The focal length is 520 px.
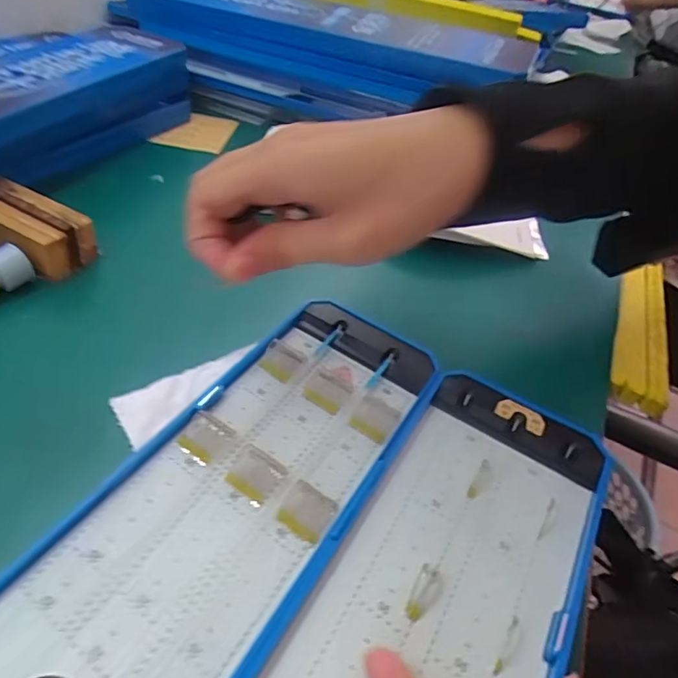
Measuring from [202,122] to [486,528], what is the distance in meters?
0.465

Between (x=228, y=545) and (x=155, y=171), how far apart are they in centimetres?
33.1

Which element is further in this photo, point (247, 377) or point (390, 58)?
point (390, 58)

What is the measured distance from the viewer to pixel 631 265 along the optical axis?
0.327 meters

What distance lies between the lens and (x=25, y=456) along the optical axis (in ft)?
1.001

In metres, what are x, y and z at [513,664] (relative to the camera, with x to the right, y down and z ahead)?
(0.061, 0.114, 0.203)

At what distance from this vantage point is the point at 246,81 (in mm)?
519

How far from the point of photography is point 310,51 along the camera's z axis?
49.8cm

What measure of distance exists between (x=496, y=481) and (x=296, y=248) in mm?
144

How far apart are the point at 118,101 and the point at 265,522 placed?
37.6 cm

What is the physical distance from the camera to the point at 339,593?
0.209 m

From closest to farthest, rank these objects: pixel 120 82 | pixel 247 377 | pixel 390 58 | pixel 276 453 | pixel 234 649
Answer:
pixel 234 649
pixel 276 453
pixel 247 377
pixel 120 82
pixel 390 58

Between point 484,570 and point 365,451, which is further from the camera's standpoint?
point 365,451

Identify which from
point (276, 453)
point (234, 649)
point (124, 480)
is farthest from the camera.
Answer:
point (276, 453)

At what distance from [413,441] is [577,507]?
0.251 ft

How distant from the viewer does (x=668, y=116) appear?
254 millimetres

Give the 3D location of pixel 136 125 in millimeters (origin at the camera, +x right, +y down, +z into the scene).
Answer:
(-187, -197, 448)

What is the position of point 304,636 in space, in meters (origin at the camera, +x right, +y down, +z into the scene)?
(-0.013, 0.105, 0.197)

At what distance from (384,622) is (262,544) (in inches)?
2.11

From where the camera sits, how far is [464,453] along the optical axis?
0.872 feet

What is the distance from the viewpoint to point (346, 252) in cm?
20.5

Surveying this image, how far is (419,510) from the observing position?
0.787 ft
